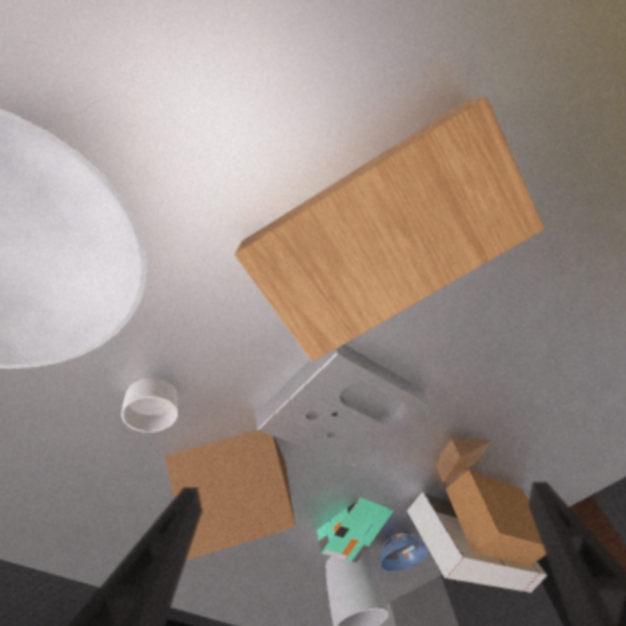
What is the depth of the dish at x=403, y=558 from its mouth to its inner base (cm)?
1.8 centimetres

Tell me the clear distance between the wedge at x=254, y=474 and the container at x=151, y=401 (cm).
5.5 centimetres

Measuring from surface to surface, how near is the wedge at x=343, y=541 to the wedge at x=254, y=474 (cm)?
11.3 centimetres

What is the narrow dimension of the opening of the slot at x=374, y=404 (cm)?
2.9 centimetres

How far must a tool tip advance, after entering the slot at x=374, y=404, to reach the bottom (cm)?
0.9 centimetres

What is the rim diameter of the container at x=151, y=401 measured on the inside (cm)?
3.6 centimetres

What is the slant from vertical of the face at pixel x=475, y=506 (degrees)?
0°

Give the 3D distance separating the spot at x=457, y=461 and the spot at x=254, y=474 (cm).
20.1 centimetres

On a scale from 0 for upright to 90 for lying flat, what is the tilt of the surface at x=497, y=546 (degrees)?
90°

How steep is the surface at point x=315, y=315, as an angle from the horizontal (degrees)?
18°

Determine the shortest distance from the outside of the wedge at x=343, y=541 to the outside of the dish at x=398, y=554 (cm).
3.0 centimetres

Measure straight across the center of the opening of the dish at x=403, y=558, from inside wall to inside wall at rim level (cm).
5.8 centimetres

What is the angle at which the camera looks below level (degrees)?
52°

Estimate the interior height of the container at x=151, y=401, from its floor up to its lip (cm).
1.5 centimetres

